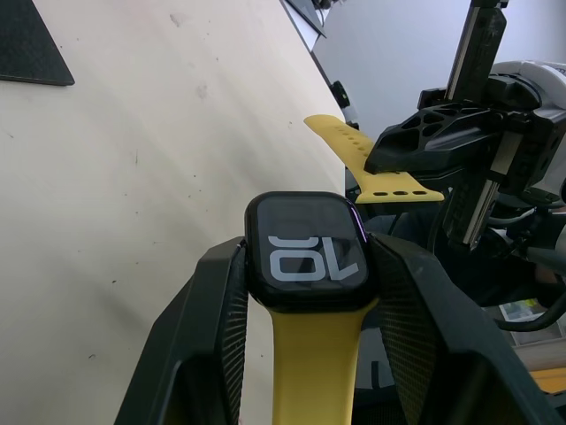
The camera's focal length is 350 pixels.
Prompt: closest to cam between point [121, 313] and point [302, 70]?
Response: point [121, 313]

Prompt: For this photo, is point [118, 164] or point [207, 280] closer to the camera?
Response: point [207, 280]

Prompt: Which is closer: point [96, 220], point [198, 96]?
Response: point [96, 220]

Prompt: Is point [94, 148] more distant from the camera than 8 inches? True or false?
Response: false

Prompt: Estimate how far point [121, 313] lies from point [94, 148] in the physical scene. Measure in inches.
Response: ~2.7 inches

